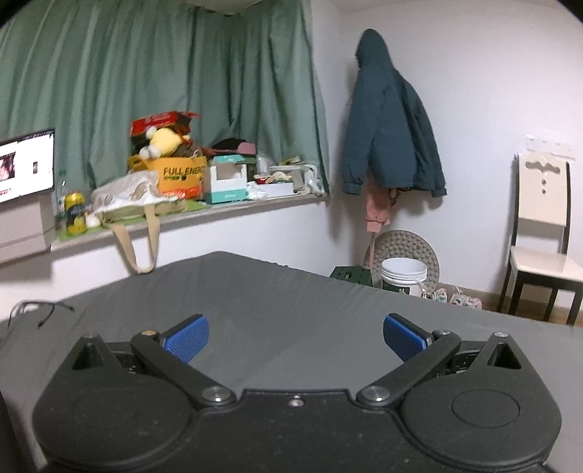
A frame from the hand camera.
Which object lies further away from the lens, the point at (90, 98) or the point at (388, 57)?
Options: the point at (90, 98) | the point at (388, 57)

the point at (388, 57)

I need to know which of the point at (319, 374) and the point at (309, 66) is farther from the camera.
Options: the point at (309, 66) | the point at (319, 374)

the point at (309, 66)

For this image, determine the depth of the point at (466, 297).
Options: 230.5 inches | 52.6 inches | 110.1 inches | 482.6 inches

52.6 inches

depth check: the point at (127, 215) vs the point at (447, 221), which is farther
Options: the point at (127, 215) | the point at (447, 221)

the point at (447, 221)

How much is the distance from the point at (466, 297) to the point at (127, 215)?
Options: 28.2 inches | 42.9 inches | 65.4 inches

65.4 inches

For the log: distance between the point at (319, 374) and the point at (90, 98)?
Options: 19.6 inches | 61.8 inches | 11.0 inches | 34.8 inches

61.8 inches

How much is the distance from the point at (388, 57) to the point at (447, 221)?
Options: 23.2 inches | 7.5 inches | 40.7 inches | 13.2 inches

40.7 inches

